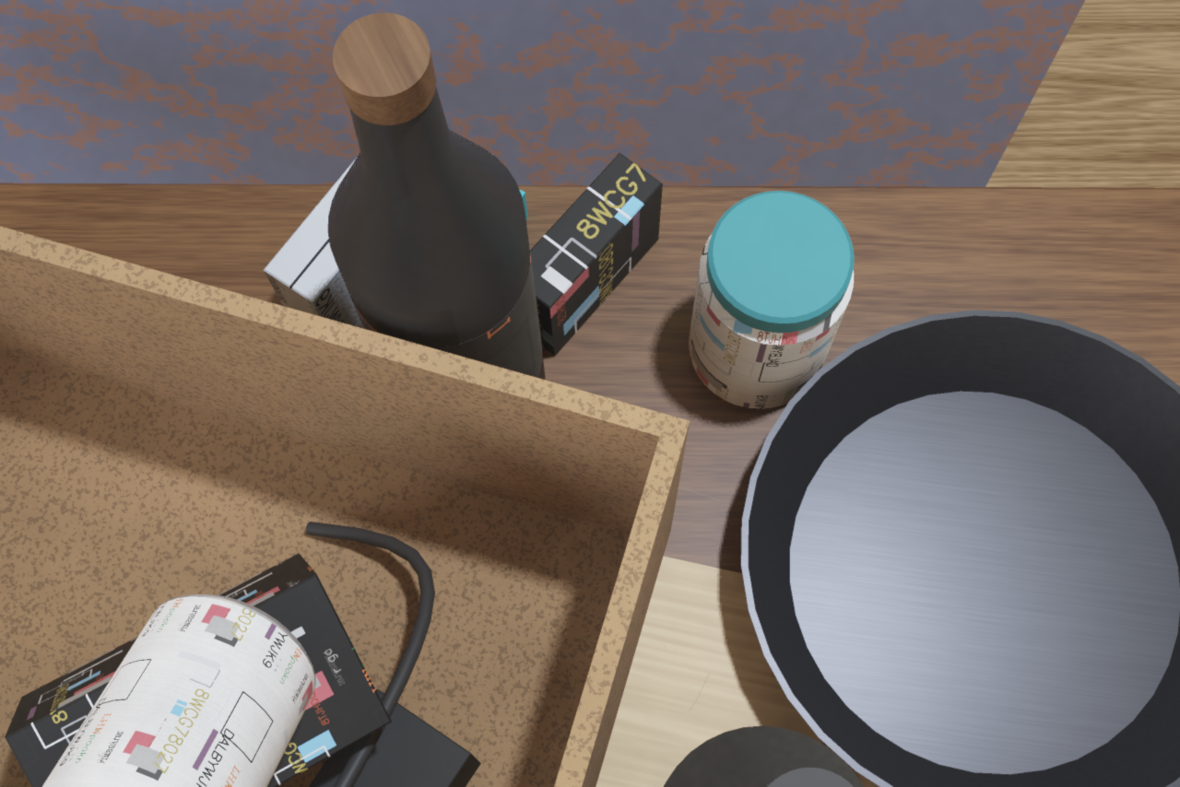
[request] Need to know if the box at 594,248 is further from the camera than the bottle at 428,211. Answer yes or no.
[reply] Yes
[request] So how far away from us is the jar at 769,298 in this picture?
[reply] Close to 0.612 metres.
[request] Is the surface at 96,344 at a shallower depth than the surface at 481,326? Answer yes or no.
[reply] No
